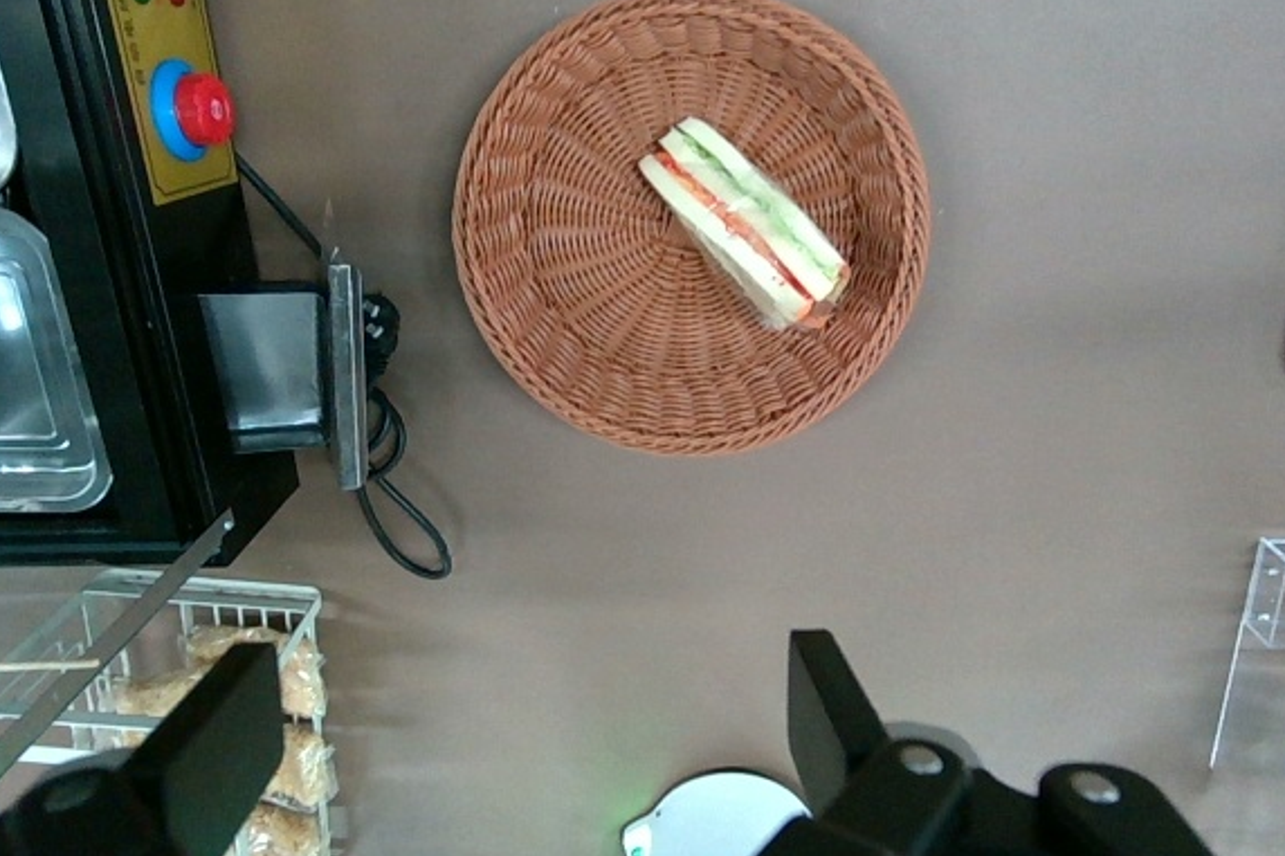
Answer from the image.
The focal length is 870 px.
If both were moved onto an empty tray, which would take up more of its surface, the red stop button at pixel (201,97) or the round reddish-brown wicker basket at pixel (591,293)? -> the round reddish-brown wicker basket
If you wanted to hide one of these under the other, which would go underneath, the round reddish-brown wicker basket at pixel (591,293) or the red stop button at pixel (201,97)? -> the red stop button
